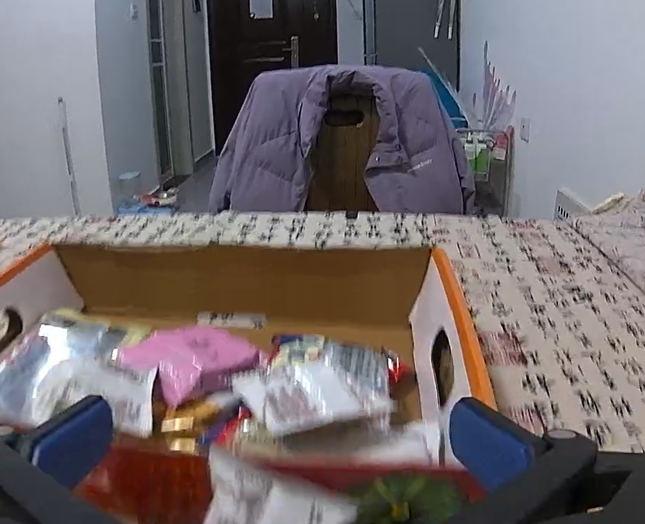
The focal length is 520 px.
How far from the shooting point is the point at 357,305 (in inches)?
15.84

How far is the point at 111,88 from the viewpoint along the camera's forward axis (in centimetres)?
262.5

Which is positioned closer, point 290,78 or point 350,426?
point 350,426

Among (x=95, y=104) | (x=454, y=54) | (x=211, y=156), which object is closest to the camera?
(x=95, y=104)

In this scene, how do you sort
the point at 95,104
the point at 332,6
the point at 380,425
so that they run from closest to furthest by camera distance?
1. the point at 380,425
2. the point at 95,104
3. the point at 332,6

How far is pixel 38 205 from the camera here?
2705 mm

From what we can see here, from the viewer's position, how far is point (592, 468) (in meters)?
0.078

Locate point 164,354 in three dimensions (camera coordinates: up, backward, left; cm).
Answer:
(-5.8, -31.4, 9.9)

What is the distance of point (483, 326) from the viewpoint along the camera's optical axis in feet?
1.345

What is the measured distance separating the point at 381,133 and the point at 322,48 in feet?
11.921

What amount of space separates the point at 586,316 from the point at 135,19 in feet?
10.698

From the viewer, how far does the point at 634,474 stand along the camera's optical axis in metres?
0.069

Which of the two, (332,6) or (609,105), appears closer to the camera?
(609,105)

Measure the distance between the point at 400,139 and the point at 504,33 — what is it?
1.177 meters

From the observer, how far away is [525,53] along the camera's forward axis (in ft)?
5.582

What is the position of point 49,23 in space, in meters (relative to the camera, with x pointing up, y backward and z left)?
(1.321, -2.320, 1.455)

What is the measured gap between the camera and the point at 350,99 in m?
1.164

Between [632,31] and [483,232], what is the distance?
776 mm

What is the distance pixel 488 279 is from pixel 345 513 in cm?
35.9

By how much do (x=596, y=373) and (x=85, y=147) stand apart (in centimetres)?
280.1

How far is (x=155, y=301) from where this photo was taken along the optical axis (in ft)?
1.368

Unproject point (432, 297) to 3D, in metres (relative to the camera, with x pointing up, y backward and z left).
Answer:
(-0.024, -0.357, -0.077)

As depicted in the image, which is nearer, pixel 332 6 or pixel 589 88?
pixel 589 88
